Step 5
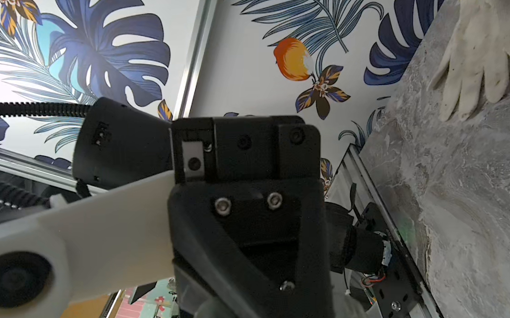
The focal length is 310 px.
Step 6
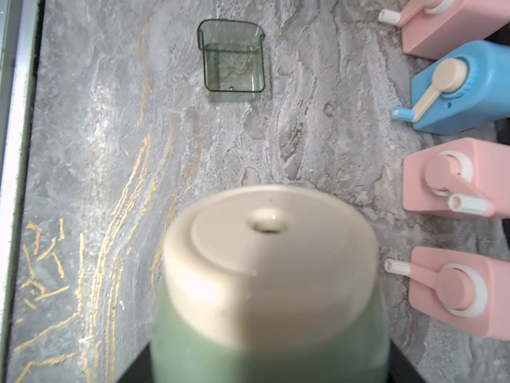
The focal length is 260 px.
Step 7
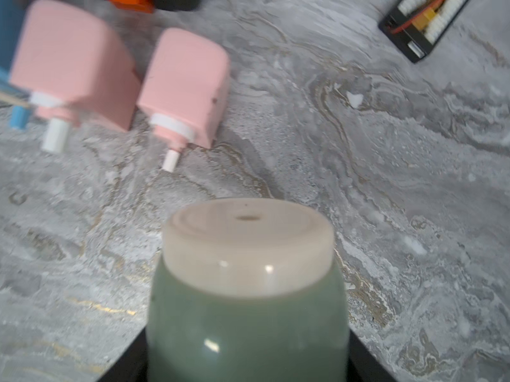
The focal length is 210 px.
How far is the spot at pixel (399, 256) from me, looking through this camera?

26.3 cm

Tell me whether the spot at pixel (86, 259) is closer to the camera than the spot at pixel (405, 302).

Yep

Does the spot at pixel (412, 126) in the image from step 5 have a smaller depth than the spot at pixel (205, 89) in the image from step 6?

Nope

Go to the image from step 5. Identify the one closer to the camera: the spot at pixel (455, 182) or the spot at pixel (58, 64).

The spot at pixel (455, 182)

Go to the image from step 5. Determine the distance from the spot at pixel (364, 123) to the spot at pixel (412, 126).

19.5 cm

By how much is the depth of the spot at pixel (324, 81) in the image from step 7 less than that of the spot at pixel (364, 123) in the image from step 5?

43.7 cm

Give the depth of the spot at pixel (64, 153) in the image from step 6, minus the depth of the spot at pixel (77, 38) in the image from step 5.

-44.9 cm

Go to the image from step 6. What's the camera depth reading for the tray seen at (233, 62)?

23.3 cm

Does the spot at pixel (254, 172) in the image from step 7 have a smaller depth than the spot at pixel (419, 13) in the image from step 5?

Yep

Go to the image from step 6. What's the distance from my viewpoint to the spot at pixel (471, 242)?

27.0 cm

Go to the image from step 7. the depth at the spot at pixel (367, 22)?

26.9 cm

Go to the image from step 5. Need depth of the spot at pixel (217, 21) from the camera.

63.4 cm

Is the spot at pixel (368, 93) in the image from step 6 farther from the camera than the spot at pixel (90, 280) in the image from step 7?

Yep

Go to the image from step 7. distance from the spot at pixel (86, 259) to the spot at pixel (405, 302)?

35.5 cm

